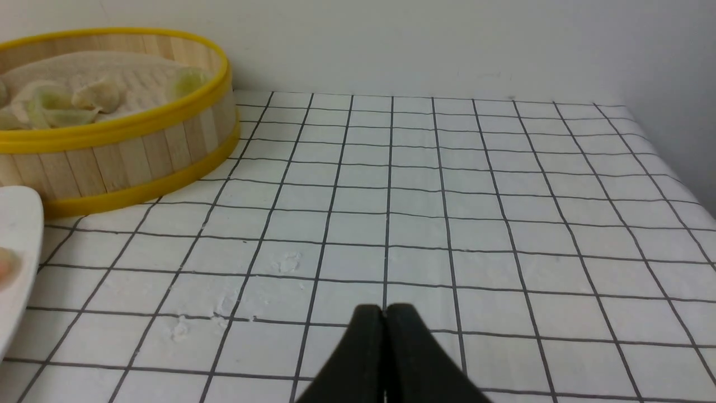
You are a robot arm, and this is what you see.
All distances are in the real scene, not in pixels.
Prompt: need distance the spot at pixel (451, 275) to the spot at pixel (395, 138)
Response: Approximately 207mm.

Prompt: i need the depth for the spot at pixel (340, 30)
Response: Approximately 552mm.

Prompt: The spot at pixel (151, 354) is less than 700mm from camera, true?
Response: Yes.

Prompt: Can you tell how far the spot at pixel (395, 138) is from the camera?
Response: Approximately 521mm.

